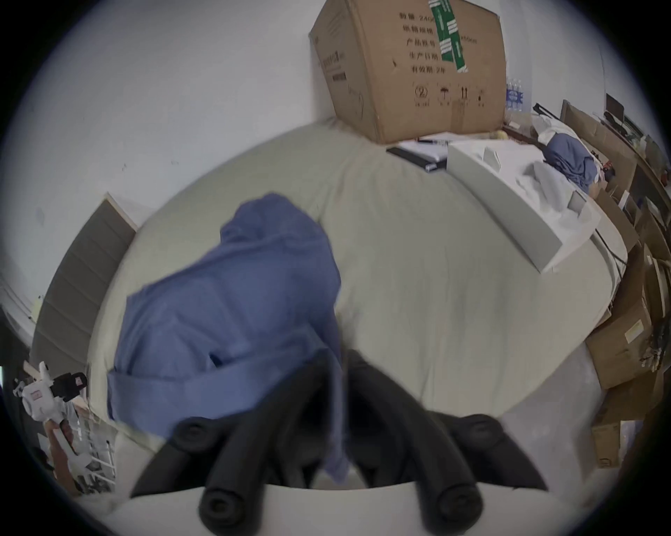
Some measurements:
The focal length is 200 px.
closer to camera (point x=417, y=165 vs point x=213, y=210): point x=417, y=165
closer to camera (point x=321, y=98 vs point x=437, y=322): point x=437, y=322
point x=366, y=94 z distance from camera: 39.8 cm
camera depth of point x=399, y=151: 42.3 cm
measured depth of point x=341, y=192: 36.9 cm
